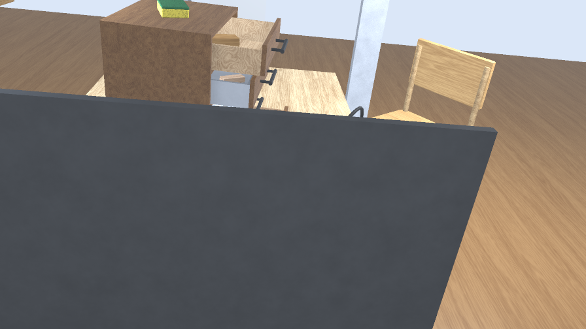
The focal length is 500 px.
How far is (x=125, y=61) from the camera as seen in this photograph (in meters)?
1.24

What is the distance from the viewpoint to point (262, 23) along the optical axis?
149.0 centimetres

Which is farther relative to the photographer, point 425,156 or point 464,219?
point 464,219

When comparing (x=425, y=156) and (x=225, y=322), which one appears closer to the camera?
(x=425, y=156)

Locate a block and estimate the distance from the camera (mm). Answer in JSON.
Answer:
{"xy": [233, 78], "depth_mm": 1428}

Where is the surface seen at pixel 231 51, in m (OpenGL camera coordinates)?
(-0.152, 0.278, -1.220)

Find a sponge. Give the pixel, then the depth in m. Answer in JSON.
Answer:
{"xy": [173, 8], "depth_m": 1.283}

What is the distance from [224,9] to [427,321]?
3.320 feet

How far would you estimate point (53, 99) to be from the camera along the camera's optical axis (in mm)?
816

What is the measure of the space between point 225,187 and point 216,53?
17.70 inches

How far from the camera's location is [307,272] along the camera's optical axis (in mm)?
1021

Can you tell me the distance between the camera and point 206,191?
3.003 ft

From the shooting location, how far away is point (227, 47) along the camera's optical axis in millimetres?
1216

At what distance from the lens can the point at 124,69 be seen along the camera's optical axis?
1.25 m

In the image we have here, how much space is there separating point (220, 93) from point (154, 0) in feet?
1.35

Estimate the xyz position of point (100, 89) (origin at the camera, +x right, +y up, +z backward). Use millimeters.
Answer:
(-797, 310, -2049)

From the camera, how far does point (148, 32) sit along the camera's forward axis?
119.6 cm

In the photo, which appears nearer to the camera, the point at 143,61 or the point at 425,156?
the point at 425,156

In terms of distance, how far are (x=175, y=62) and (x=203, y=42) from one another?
91 mm
